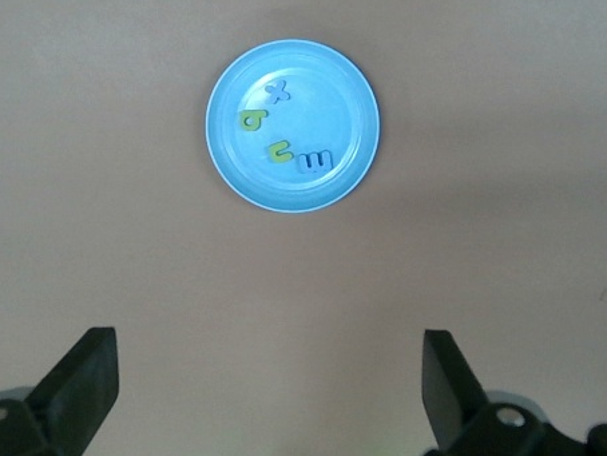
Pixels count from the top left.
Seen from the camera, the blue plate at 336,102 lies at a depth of 609 mm.
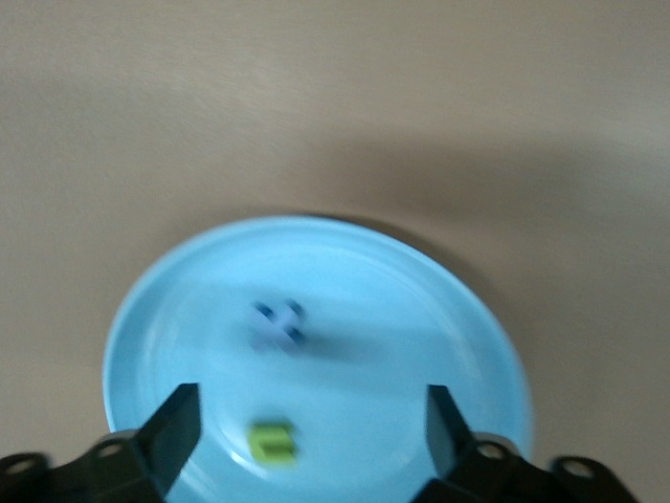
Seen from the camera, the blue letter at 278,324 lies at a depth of 198 mm.
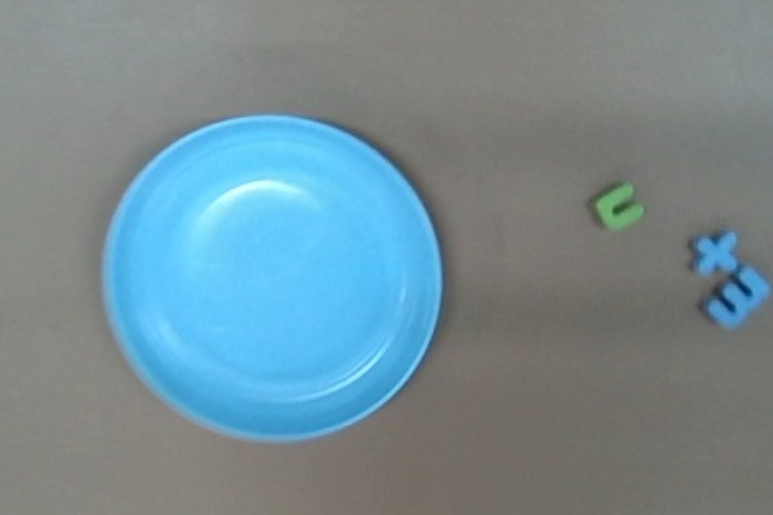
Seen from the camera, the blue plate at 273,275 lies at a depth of 479 mm.
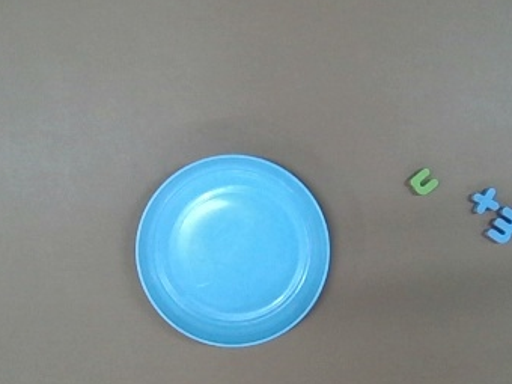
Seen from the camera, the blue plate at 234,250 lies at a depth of 622 mm.
